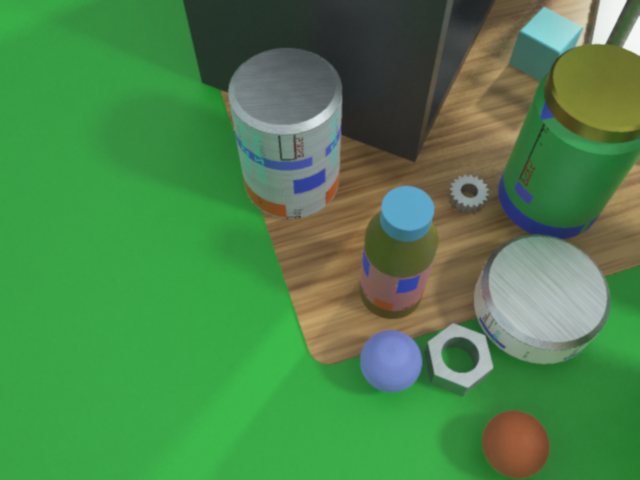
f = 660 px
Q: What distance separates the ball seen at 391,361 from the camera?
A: 41.1 centimeters
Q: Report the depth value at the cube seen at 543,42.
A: 54.4 centimeters
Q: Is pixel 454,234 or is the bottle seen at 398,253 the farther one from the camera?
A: Pixel 454,234
